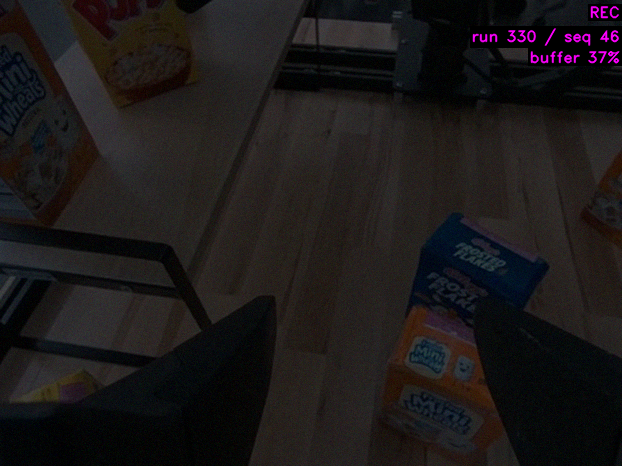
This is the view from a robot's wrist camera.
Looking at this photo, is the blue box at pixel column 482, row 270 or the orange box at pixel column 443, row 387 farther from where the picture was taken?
The blue box
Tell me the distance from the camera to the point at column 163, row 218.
Roughly 28.8 centimetres
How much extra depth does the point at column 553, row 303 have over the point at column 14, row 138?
Roughly 13.8 centimetres
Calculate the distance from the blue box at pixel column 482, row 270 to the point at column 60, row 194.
Roughly 27.3 centimetres
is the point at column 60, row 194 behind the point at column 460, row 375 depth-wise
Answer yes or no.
Yes
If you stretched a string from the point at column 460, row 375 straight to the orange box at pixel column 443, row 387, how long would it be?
Roughly 1.1 centimetres
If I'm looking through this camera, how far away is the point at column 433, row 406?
Roughly 26.0 centimetres
